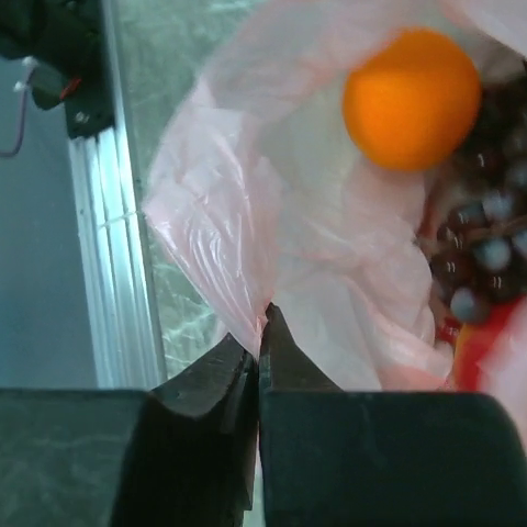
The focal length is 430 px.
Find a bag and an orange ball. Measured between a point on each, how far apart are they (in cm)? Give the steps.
Bag: pixel (354, 291), depth: about 25.7 cm
Orange ball: pixel (413, 98), depth: about 22.6 cm
Difference in the image plane: about 10.7 cm
Depth difference = 25.7 - 22.6 = 3.1 cm
Straight-line distance = sqrt(difference in the image plane^2 + depth difference^2) = sqrt(10.7^2 + 3.1^2) = 11.1 cm
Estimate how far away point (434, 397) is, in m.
0.034
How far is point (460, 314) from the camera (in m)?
0.230
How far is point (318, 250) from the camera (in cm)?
25.5
